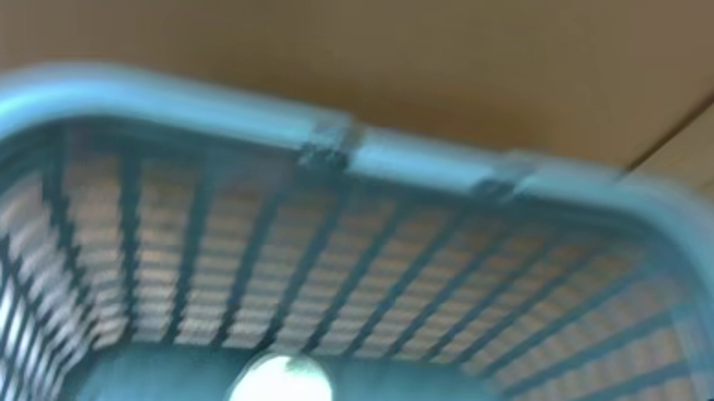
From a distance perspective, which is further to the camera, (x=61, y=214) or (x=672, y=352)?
(x=672, y=352)

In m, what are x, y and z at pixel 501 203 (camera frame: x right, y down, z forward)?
(0.084, 0.002, 0.343)

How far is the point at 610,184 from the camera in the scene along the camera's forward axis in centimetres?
35.1

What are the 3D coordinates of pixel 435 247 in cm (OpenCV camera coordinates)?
(5.0, 3.0, 37.4)

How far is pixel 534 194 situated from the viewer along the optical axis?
0.338 meters

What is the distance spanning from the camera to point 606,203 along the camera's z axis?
351 mm

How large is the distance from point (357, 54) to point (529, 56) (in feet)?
0.459

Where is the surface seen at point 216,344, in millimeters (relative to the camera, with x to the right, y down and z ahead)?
(-110, 114, 475)

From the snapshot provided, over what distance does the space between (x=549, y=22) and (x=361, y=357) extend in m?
0.313

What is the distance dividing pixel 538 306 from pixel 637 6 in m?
0.242

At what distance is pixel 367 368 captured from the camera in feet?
1.668

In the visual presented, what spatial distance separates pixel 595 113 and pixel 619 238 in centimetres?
20.4

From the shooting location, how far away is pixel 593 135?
1.877 ft

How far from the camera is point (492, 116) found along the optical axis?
0.535m

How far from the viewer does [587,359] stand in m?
0.429

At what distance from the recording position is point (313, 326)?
1.496 ft

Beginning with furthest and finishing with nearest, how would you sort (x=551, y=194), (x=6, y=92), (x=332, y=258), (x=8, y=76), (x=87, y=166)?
1. (x=8, y=76)
2. (x=332, y=258)
3. (x=551, y=194)
4. (x=87, y=166)
5. (x=6, y=92)

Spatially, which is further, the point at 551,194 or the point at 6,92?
the point at 551,194

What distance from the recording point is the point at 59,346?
39.7 cm

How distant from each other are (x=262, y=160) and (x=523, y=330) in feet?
0.937

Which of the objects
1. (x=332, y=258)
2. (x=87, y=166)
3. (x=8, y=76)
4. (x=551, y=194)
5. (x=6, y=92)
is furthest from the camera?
(x=8, y=76)

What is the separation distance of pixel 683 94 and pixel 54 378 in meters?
0.565
